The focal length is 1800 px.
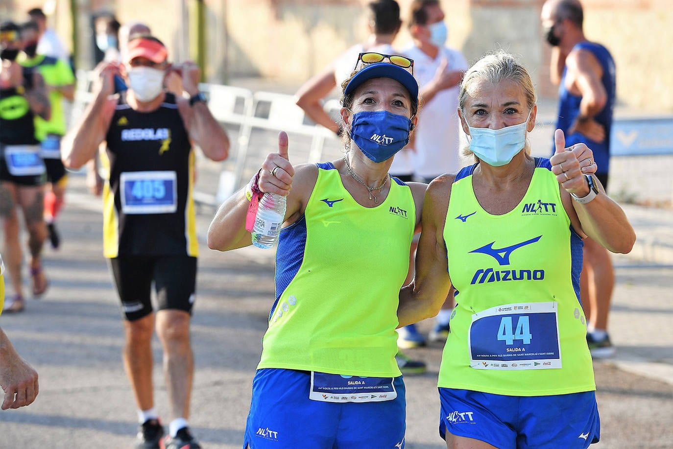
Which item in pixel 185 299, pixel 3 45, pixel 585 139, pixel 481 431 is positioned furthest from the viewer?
pixel 3 45

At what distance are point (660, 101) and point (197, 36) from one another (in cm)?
1171

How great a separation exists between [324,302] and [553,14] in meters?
8.02

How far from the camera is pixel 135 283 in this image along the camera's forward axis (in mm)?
10336

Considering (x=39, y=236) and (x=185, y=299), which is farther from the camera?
(x=39, y=236)

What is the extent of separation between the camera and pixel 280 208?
223 inches

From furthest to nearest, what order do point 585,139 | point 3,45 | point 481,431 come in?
1. point 3,45
2. point 585,139
3. point 481,431

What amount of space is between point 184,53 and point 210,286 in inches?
546

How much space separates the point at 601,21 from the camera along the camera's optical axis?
42625 millimetres

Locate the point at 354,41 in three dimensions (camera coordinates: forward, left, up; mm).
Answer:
(57156, -583, 5799)

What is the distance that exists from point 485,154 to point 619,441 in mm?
4395

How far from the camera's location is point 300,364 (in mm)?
5977

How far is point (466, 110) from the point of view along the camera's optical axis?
21.3ft

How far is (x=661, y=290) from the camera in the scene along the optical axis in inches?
674

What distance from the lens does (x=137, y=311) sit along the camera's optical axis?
10.3 metres

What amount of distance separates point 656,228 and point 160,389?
9.64 m

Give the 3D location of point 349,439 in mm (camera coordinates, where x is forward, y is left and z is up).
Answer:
(5910, -44, -707)

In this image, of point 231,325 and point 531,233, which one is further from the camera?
point 231,325

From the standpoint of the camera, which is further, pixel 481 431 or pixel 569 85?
pixel 569 85

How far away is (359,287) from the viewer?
6.07 meters

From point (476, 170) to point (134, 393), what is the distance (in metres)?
4.35

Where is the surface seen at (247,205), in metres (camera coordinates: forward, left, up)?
(5.96, 0.30, 0.06)

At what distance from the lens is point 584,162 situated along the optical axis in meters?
5.79
